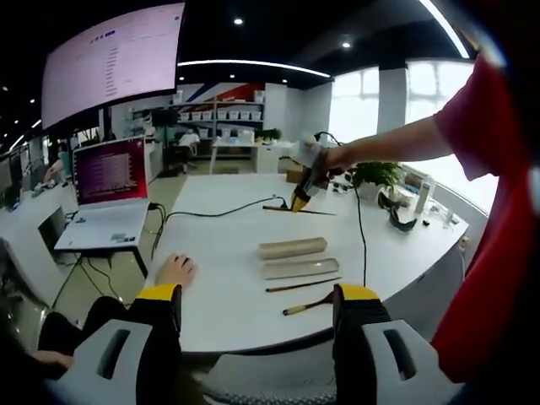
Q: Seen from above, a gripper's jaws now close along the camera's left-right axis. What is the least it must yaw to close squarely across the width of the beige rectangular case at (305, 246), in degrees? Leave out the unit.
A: 73
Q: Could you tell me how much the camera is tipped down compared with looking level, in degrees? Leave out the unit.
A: 25
